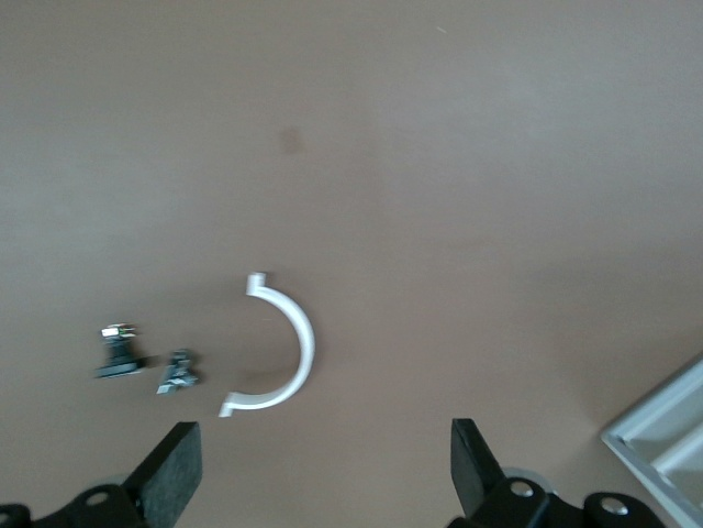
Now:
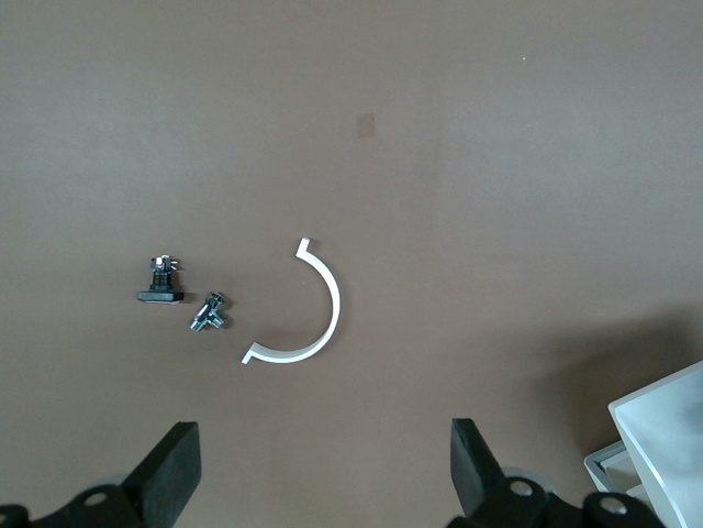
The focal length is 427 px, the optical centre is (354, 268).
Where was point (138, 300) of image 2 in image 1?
[98, 378]
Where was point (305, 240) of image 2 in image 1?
[255, 275]
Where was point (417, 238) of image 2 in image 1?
[375, 245]
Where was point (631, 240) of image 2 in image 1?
[599, 195]
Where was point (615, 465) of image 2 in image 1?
[641, 435]
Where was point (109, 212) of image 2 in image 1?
[45, 293]
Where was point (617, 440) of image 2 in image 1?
[634, 404]
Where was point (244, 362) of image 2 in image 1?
[226, 415]
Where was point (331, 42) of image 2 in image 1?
[232, 60]
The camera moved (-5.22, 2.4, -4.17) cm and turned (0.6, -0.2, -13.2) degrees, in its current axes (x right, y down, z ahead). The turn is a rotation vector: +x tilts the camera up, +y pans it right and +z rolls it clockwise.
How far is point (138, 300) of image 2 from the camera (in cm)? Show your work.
Same point in image 1: (98, 378)
Lens distortion: small
With the camera's turn undone = (98, 378) rotated by (-0.6, 0.2, 13.2) degrees = (81, 321)
Shift in x = 81 - 138 = -57 px
Pixels from centre = 81 - 354 = -273 px
Depth = (focal length × move right - pixels from centre × move ahead) / shift = (427 × (-5.22) - (-273) × (-4.17)) / (-57) = (-2228.94 - 1138.41) / (-57) = -3367.35 / (-57) = 59.1 cm
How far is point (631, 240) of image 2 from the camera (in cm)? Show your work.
Same point in image 1: (599, 195)
Lens distortion: small
With the camera's turn undone = (599, 195) rotated by (-0.6, 0.2, 13.2) degrees = (610, 257)
Shift in x = 610 - 631 = -21 px
Pixels from centre = 610 - 354 = 256 px
Depth = (focal length × move right - pixels from centre × move ahead) / shift = (427 × (-5.22) - 256 × (-4.17)) / (-21) = (-2228.94 - (-1067.52)) / (-21) = -1161.42 / (-21) = 55.3 cm
